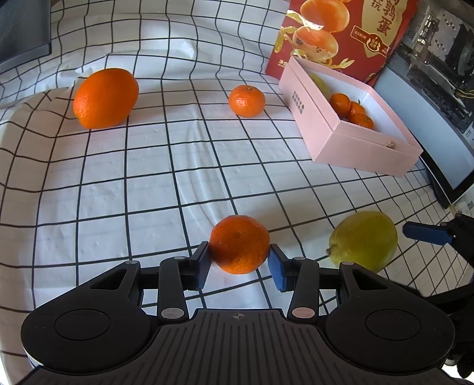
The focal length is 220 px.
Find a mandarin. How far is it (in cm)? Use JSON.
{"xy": [246, 99], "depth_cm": 25.5}
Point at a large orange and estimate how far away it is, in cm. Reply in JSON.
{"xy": [106, 98], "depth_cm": 17.9}
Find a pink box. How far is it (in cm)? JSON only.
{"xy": [389, 150], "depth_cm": 25.0}
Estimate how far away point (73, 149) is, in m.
0.192
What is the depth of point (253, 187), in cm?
21.7
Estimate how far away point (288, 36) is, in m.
0.319
